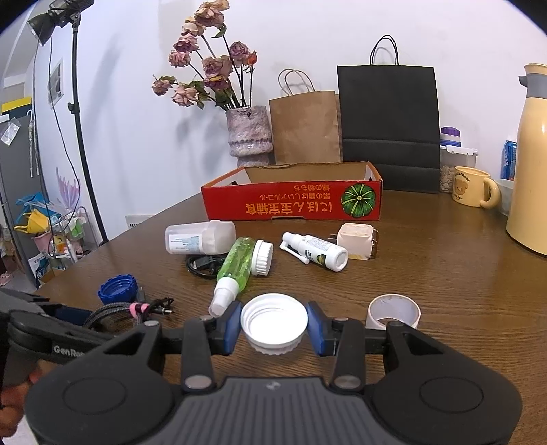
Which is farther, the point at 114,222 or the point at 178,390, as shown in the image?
the point at 114,222

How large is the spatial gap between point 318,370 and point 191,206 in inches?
21.86

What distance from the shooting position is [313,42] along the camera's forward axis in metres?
0.575

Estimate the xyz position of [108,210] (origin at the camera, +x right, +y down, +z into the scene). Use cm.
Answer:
(-105.3, -23.8, 134.9)

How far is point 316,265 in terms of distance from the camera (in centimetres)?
30.8

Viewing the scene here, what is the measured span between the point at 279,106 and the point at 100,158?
1.165 metres

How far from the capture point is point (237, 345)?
0.204 m

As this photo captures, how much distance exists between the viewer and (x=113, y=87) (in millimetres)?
923

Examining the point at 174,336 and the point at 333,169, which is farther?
the point at 333,169

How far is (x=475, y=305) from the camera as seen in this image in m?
0.197

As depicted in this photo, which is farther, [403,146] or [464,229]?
[403,146]

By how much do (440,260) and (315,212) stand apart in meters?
0.226

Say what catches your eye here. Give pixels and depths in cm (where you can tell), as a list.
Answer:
- tape roll [394, 311]: 20.0 cm
- green spray bottle [236, 267]: 27.1 cm
- clear pill bottle [200, 236]
- white cap [273, 321]: 13.1 cm
- red box [294, 202]: 43.4 cm
- white nasal spray [316, 251]: 29.5 cm

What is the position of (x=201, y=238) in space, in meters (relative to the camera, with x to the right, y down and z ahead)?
(-0.093, -0.011, 0.316)

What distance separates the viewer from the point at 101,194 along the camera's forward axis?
1320 millimetres

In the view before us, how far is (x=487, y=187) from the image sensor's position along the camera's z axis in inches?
15.93

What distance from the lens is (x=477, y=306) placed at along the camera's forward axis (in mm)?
193

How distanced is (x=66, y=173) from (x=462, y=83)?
238.6cm
